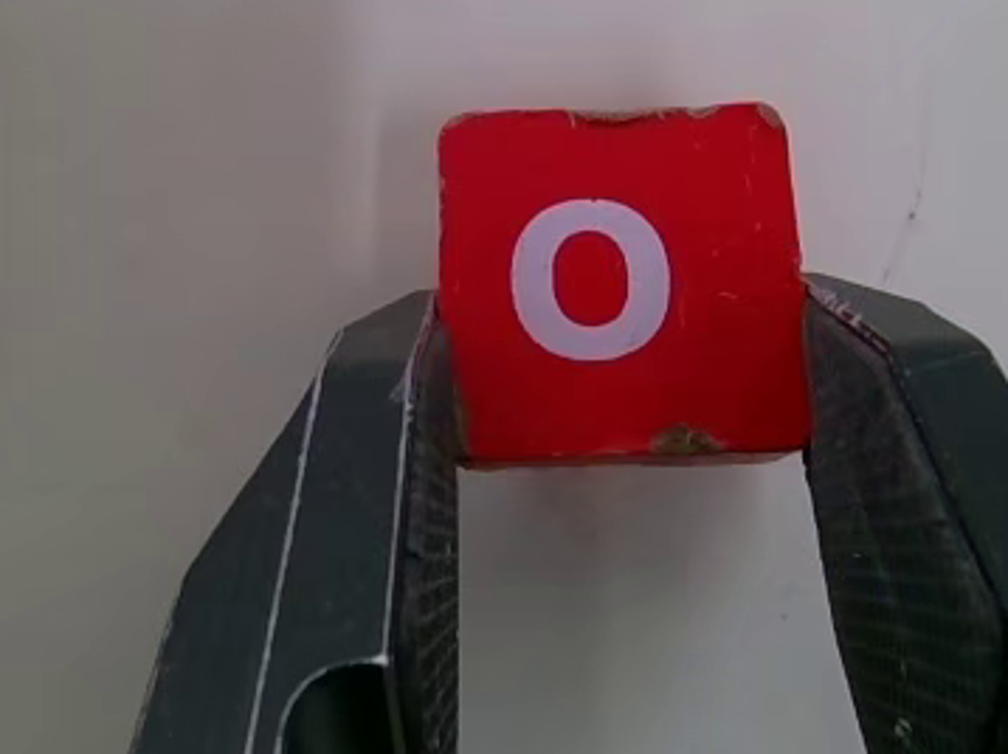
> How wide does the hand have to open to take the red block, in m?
0.031
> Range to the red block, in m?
0.096
